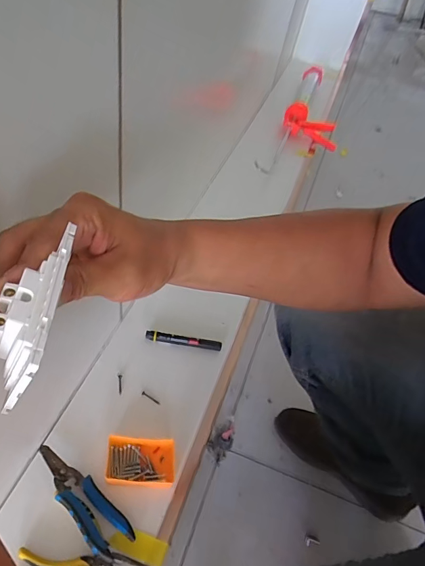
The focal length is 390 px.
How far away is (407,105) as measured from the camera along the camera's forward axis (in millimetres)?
1629

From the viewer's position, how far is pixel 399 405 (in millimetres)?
471

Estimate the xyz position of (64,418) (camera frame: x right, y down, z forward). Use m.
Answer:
(-0.212, 0.196, 0.514)

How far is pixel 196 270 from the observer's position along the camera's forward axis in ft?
1.068

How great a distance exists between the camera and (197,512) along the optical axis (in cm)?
64.9

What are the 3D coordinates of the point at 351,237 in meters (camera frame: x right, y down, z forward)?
(0.116, -0.034, 0.368)

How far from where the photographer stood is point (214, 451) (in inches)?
28.55

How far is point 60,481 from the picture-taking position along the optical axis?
1.478 ft

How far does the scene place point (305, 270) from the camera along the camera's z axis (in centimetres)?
36.8

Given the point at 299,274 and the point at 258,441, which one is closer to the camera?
the point at 299,274

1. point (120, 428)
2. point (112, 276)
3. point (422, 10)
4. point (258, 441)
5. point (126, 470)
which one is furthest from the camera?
point (422, 10)

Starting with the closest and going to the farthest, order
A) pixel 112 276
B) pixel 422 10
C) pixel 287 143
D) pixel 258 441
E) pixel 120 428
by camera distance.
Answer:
pixel 112 276 < pixel 120 428 < pixel 258 441 < pixel 287 143 < pixel 422 10

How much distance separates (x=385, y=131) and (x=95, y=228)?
148.2 centimetres

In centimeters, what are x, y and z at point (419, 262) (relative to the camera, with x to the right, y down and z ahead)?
(15.3, -1.0, 33.0)

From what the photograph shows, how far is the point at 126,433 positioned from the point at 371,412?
329 mm

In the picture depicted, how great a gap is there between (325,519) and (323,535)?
0.095 ft

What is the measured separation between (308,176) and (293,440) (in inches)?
26.37

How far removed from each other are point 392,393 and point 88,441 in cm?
39.5

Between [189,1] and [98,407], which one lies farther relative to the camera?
[189,1]

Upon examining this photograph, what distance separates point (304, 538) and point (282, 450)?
0.158 metres

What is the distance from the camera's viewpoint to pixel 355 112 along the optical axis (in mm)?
1550

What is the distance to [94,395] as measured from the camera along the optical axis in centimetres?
55.3
